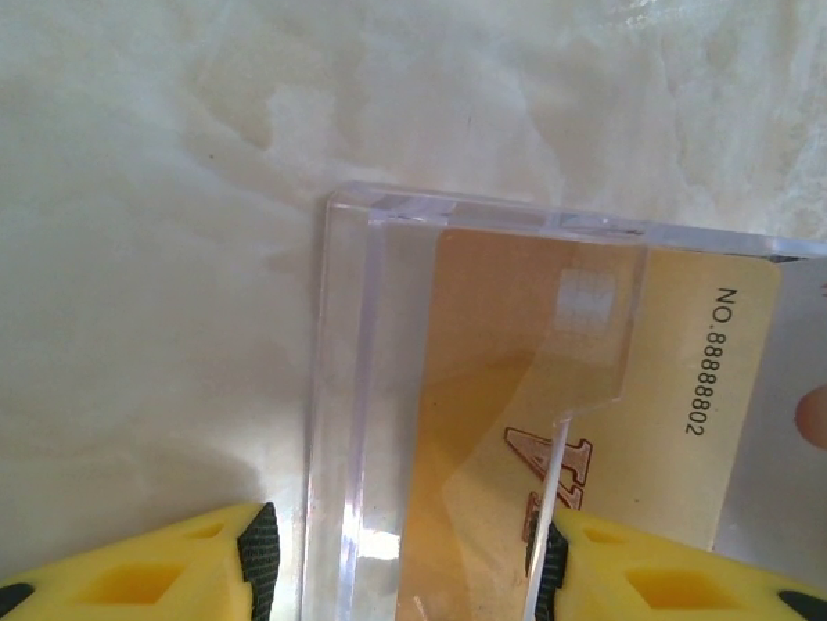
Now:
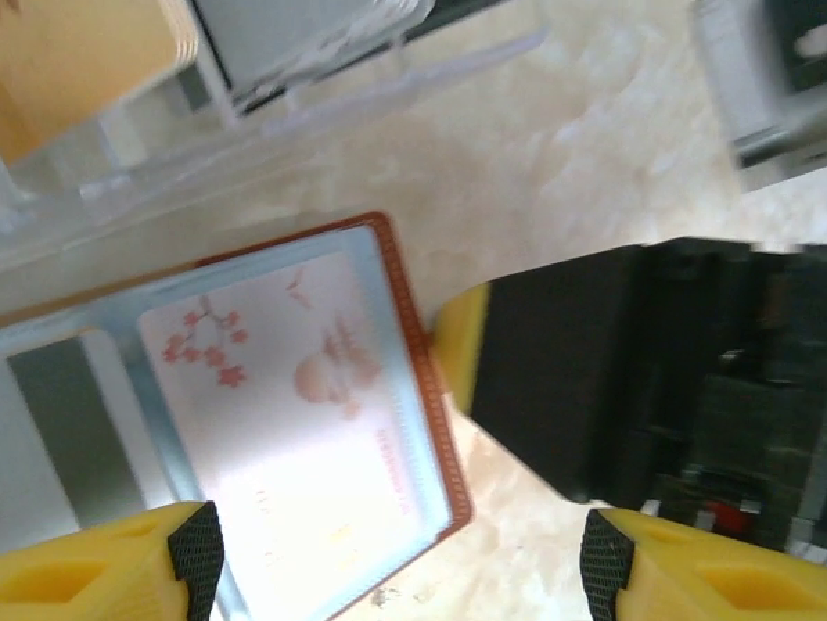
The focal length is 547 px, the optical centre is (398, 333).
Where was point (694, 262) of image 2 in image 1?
moved
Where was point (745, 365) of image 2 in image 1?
out of view
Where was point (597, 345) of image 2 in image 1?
out of view
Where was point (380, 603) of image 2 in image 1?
out of view
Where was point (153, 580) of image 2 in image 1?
on the gripper
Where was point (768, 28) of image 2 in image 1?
out of view
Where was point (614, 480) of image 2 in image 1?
moved
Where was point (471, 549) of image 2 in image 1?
out of view
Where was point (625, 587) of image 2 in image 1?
on the gripper
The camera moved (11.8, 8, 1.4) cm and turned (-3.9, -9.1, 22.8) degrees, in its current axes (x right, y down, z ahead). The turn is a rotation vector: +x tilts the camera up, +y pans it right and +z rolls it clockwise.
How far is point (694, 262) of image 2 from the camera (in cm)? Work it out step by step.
Same point in image 1: it moved, so can't triangulate
Depth ~ 11.2 cm
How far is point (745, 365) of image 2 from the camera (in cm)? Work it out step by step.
Same point in image 1: out of view, so can't triangulate
Depth ~ 10.9 cm
